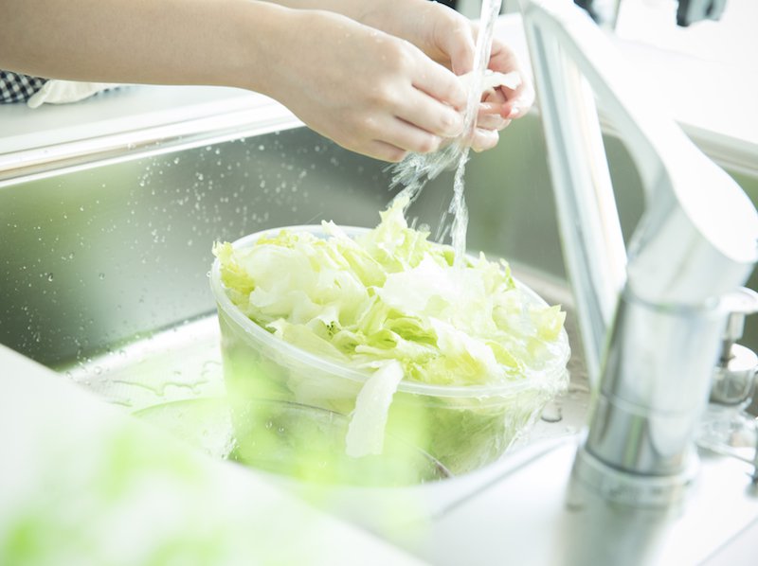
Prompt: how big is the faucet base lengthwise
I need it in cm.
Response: 5.5

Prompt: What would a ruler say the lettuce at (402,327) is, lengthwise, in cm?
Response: 23.5

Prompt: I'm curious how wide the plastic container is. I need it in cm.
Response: 19.0

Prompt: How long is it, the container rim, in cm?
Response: 21.7

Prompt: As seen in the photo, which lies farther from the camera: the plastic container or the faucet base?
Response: plastic container

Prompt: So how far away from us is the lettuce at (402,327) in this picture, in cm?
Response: 92.3

